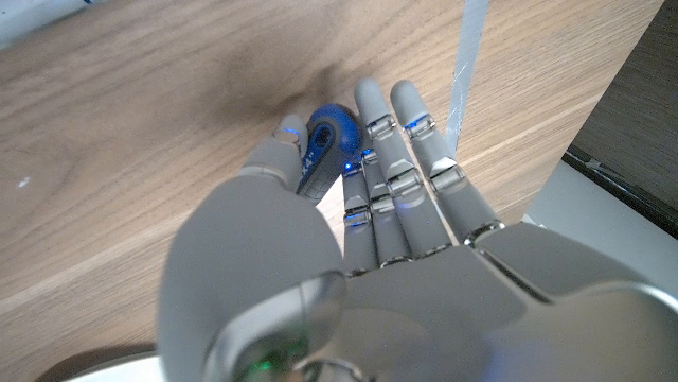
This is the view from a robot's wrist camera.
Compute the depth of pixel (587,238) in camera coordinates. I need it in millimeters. Roughly 1375 mm.
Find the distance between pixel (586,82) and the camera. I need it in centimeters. Close to 26.0 cm.
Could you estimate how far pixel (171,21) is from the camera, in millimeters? 111 mm, roughly.
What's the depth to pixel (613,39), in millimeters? 230 mm from the camera.
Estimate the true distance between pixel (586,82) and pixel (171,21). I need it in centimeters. About 38.5 cm.
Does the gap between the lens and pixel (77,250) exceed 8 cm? yep
